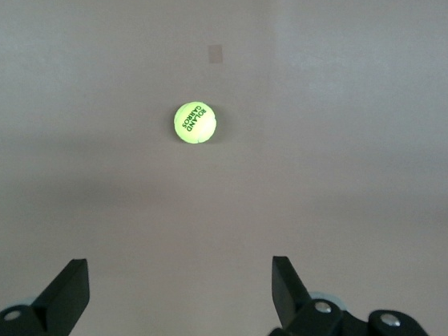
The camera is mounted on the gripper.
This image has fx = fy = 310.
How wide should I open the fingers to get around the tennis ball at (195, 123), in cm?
Around 6.9 cm.
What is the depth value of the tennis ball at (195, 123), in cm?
Around 48.4 cm.
